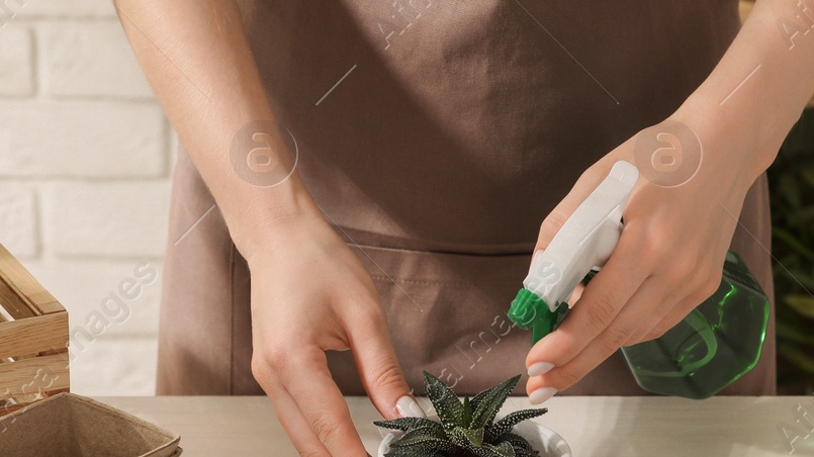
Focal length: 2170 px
Prompt: Pick the farther one: the spray bottle or the brown cardboard pot at pixel (62,448). Answer in JSON.
Response: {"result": "spray bottle"}

Prompt: Could you estimate how far the spot at (418,203) is from the camera, in millimeters? Answer in JSON.
Response: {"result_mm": 1244}

Prompt: Between the spot at (201,360) and the spot at (349,292), which is nearer the lens? Answer in JSON.
Response: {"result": "spot at (349,292)"}

Prompt: From this vantage point, how far off is the spot at (1,369), in millimeters? Answer in JSON.
Response: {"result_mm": 1022}

Prompt: Find the distance between the spot at (201,360) and the spray bottle at pixel (689,340). [millimeters] Answer in JSON.
Response: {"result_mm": 302}

